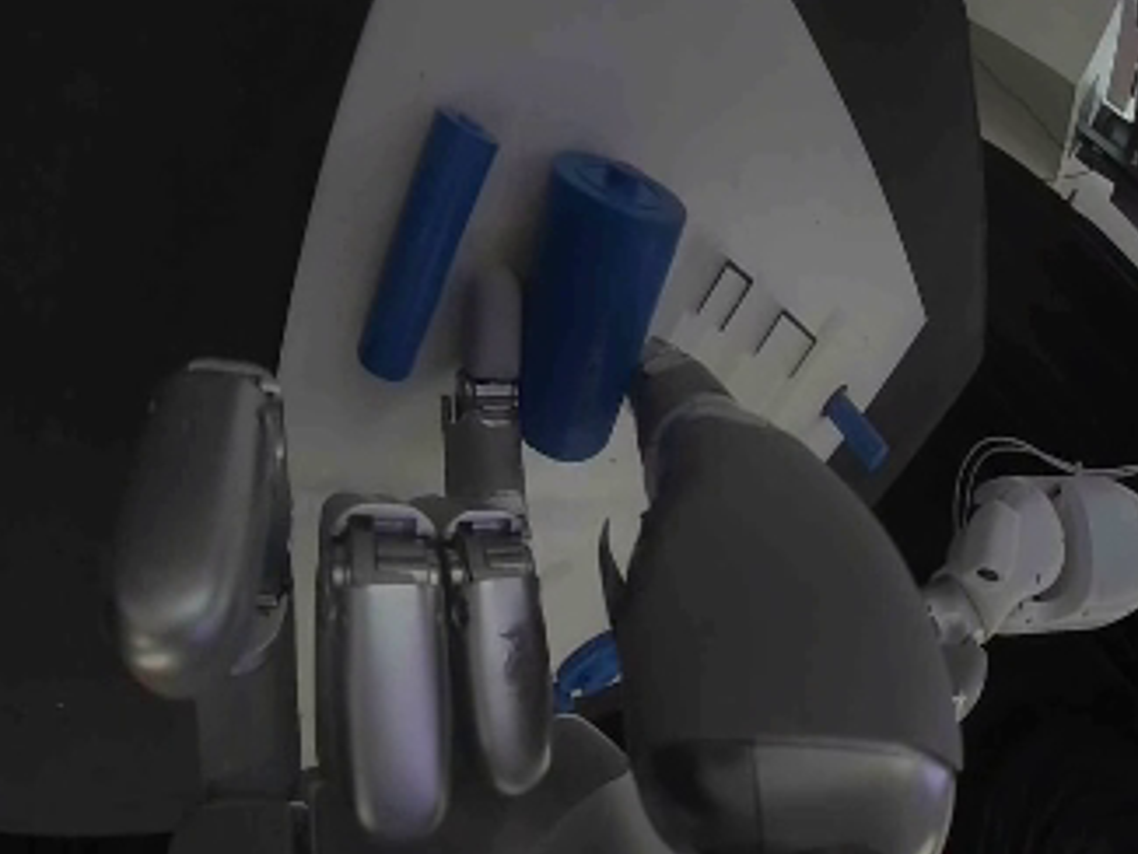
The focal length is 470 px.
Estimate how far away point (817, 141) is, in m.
0.144
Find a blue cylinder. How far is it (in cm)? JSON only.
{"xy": [611, 239], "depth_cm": 9.6}
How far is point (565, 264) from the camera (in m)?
0.102
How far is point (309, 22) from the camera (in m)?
0.068
